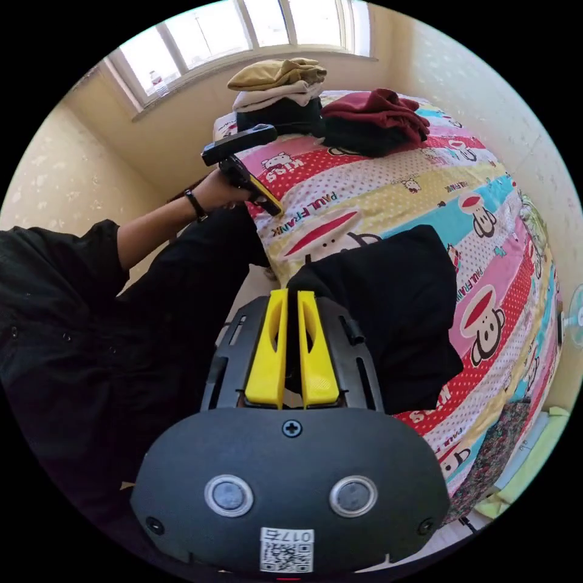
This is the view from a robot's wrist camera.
Work out how far the spot at 339,365 is from the camera's viewpoint. about 69 mm
Work out how far the spot at 347,170 is from the camera's viewpoint. about 329 mm
Work out how far the spot at 200,342 is from the camera's viewpoint. about 323 mm
Work out how far the spot at 353,238 is from the camera's viewpoint. about 295 mm
Work out how far the spot at 229,192 is from the camera's viewpoint. about 248 mm
Work out how far the spot at 139,291 is from the camera's viewpoint. about 281 mm
From the spot at 200,342, how far is the spot at 139,291? about 178 mm
